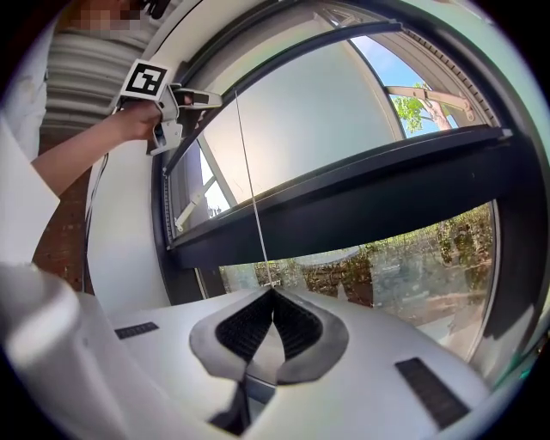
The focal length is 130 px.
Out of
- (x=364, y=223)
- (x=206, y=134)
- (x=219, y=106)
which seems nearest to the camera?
(x=364, y=223)

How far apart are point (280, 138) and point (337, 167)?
429 millimetres

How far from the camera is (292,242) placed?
16.8 cm

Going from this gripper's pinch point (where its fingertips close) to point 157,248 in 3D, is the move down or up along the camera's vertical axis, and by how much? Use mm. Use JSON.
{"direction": "down", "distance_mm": 45}

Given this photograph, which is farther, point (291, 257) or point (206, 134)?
point (206, 134)

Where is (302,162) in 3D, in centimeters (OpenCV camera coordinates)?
(11.3, -22.8, 47.9)

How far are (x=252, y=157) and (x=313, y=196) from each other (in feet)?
1.614

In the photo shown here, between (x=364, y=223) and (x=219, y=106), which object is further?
(x=219, y=106)

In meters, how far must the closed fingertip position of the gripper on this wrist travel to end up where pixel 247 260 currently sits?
0.109

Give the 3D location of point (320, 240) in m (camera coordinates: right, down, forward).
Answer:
(0.055, 0.023, 0.151)

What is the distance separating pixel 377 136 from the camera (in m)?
0.339

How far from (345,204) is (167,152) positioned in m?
0.641

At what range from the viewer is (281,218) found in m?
0.170

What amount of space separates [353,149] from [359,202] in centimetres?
40.5

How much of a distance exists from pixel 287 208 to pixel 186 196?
51.6 cm

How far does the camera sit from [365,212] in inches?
4.85

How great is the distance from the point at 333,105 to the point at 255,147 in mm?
349

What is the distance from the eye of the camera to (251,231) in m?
0.195

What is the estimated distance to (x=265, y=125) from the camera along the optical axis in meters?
0.463

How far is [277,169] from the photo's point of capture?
526 mm

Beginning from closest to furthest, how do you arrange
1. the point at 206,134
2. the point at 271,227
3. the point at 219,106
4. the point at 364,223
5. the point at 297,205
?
the point at 364,223 → the point at 297,205 → the point at 271,227 → the point at 219,106 → the point at 206,134

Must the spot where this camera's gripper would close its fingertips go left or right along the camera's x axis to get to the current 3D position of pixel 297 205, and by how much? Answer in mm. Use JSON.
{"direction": "right", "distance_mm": 36}

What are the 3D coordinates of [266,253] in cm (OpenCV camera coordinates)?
(-1.1, 4.8, 18.8)

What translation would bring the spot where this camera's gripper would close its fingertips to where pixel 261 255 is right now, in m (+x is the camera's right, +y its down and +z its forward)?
(-0.012, 0.000, 0.087)

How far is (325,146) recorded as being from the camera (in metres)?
0.425

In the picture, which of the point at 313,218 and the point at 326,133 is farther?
the point at 326,133

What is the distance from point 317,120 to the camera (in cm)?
39.6
